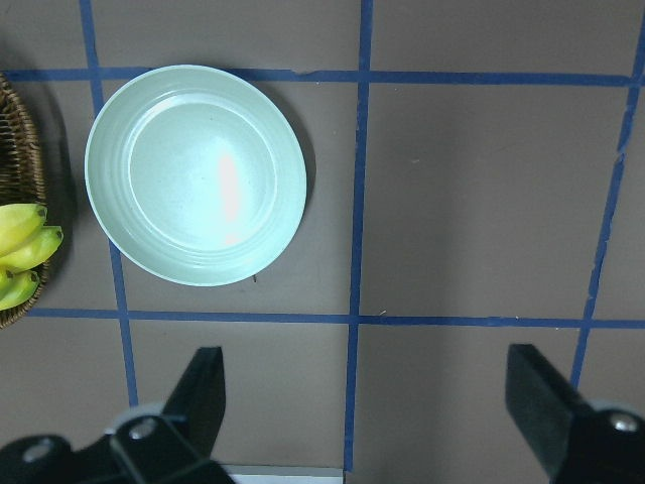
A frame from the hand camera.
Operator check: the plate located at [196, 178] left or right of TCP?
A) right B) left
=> B
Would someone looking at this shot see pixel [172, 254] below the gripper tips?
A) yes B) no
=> B
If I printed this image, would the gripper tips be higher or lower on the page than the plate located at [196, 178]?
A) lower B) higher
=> A
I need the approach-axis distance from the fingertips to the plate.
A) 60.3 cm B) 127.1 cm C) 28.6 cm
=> C
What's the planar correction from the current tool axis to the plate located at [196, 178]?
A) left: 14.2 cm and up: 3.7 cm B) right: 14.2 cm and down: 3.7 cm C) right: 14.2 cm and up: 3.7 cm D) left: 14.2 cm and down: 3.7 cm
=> A
